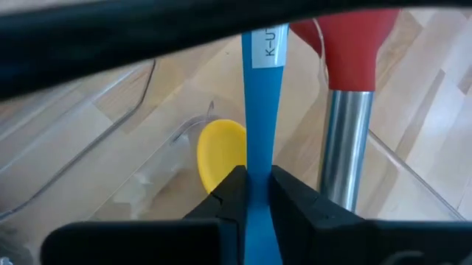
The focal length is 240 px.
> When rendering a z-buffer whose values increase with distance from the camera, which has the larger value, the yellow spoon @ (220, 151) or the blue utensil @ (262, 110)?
the yellow spoon
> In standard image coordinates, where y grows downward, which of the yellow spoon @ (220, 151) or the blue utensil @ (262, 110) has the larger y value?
the yellow spoon
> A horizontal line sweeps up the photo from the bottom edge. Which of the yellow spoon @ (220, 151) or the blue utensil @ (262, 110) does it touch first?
the yellow spoon
